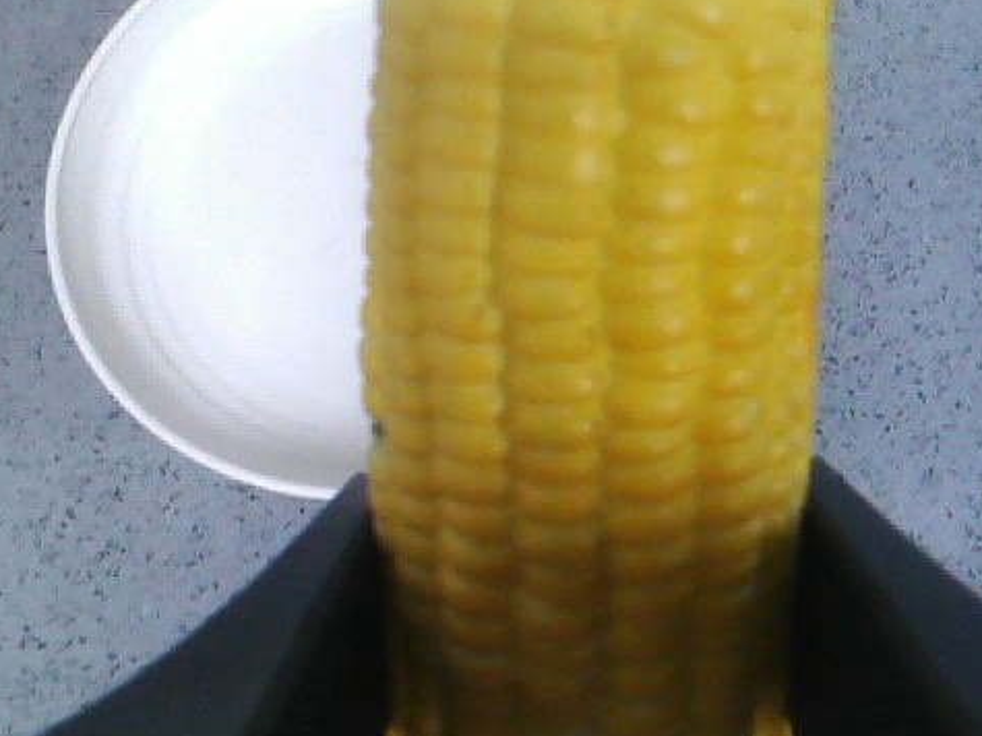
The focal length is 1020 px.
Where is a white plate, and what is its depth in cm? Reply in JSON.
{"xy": [205, 176], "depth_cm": 33.1}
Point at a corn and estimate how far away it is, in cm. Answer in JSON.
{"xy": [600, 125], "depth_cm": 8.5}
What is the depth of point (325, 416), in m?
0.297
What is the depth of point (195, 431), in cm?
28.5
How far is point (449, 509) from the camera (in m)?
0.093
